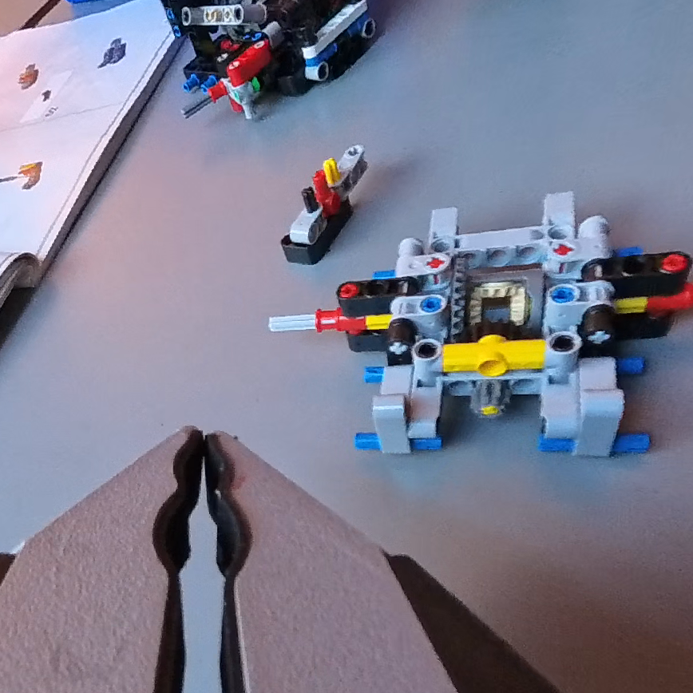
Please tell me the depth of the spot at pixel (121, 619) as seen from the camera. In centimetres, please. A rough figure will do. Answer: Approximately 7 centimetres.
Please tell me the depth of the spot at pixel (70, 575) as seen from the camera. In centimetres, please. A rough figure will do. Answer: Approximately 8 centimetres.
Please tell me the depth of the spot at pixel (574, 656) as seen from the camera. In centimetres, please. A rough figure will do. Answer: Approximately 15 centimetres.
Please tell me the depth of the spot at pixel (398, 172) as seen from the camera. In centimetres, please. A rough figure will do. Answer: Approximately 29 centimetres.
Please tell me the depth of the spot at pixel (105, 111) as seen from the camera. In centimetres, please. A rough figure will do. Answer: Approximately 39 centimetres.
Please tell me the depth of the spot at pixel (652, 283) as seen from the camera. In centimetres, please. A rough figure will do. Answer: Approximately 19 centimetres.
